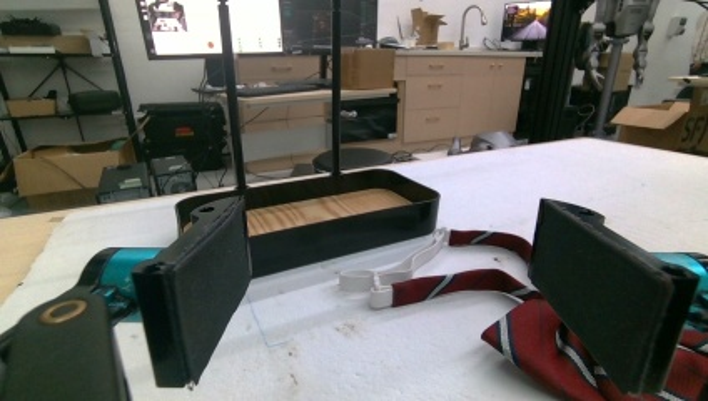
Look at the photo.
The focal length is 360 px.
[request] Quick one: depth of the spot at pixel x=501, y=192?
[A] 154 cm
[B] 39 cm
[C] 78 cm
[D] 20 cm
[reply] [B] 39 cm
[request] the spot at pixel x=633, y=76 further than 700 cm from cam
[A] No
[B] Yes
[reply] [A] No
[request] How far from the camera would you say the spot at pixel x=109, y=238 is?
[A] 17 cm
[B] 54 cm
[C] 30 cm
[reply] [C] 30 cm
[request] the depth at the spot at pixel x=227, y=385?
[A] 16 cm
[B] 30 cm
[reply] [A] 16 cm
